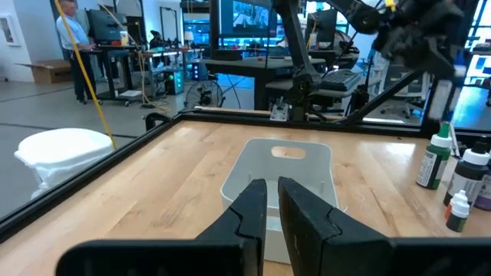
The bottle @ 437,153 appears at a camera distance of 42 cm.
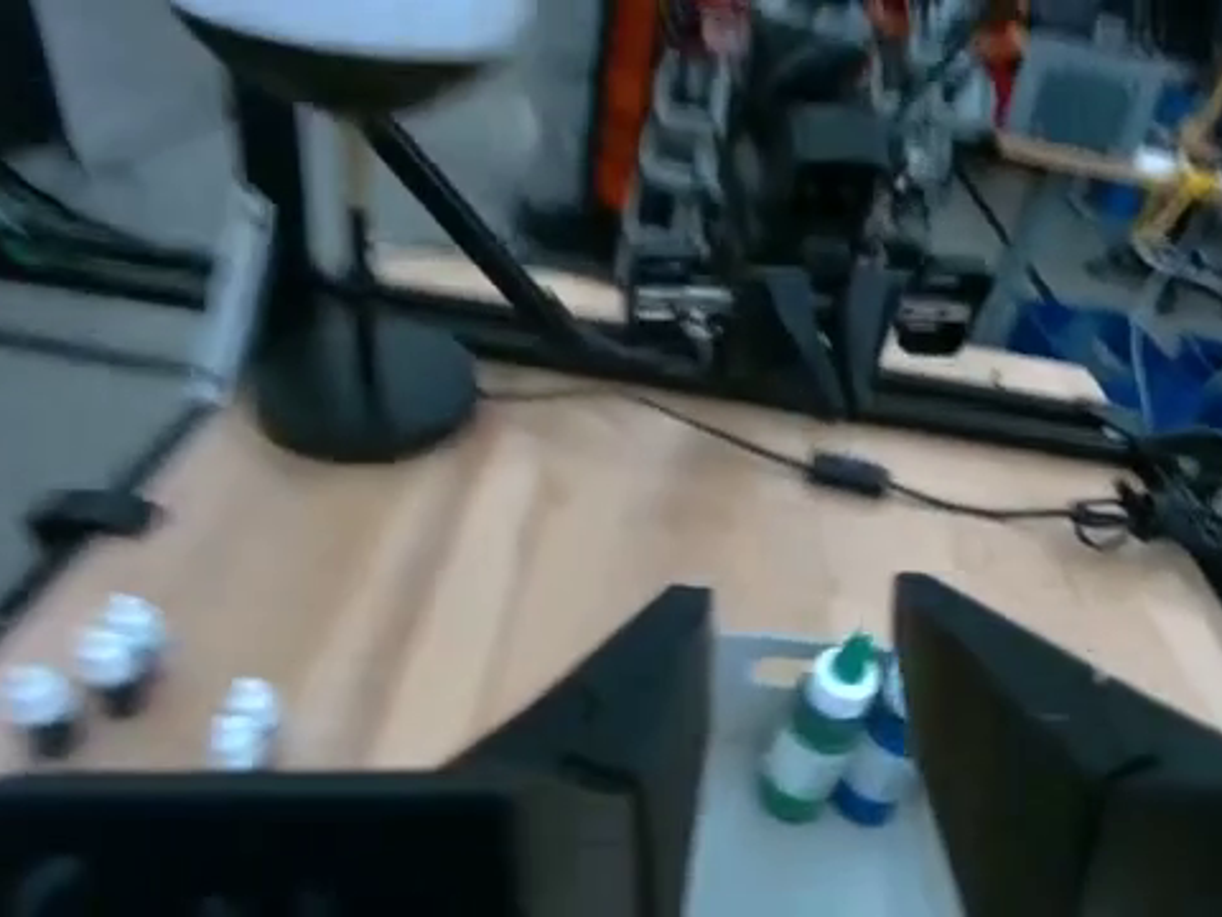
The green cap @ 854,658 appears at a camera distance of 34 cm.
